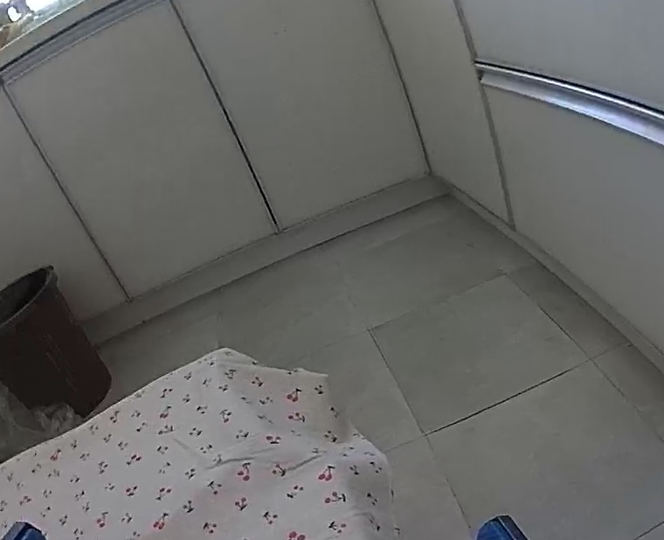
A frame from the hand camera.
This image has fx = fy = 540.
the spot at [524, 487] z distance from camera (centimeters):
63.3
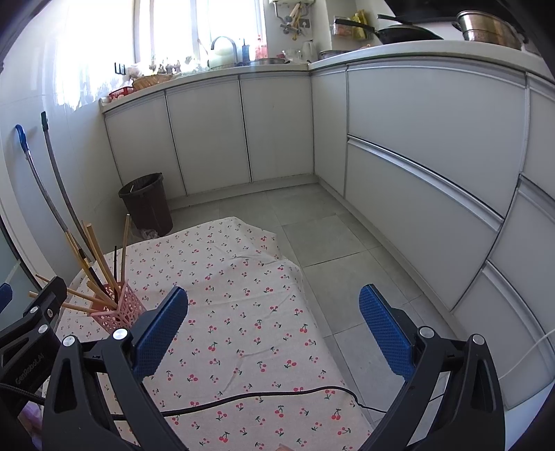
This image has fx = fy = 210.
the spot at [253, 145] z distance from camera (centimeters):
115.8
